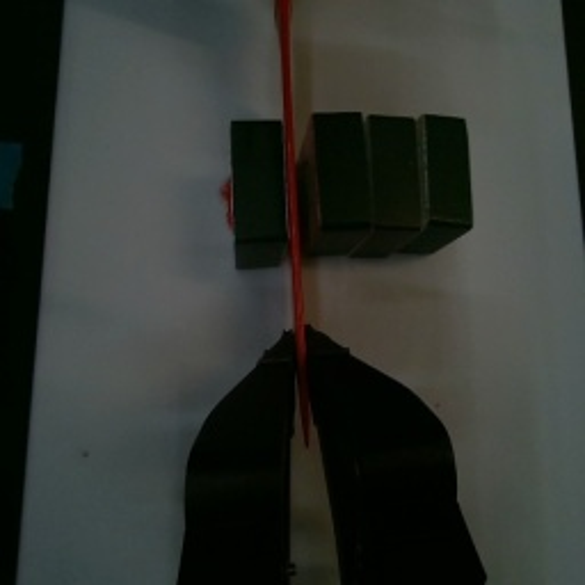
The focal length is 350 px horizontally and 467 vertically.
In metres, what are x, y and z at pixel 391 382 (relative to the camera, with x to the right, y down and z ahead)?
(0.026, 0.018, 0.095)

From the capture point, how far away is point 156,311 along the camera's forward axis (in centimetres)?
14.6

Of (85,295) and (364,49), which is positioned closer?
(85,295)

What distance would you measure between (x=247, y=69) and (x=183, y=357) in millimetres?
103

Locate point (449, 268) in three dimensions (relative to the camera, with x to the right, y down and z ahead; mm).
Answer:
(71, -9, 162)

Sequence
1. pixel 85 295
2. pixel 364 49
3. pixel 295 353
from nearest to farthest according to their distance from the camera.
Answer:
pixel 295 353
pixel 85 295
pixel 364 49

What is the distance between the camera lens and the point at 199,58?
16.3cm

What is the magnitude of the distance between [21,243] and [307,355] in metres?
0.122

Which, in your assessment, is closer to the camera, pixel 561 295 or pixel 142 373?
pixel 142 373

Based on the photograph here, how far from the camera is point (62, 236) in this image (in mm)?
146

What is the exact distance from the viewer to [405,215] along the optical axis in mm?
125

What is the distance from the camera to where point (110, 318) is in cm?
14.4

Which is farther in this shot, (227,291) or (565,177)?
(565,177)

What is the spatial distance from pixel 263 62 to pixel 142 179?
69mm

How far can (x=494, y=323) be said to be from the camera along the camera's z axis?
0.160m

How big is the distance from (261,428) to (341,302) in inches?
3.25

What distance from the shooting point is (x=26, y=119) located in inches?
5.89

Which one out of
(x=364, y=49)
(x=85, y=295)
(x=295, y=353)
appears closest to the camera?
(x=295, y=353)

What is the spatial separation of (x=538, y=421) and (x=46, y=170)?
0.754ft

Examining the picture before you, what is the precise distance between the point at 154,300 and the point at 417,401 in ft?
0.356

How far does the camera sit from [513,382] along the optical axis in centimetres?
15.8

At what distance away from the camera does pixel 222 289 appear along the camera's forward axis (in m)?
0.150

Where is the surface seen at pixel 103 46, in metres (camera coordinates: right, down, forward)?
(-0.087, -0.084, 0.159)
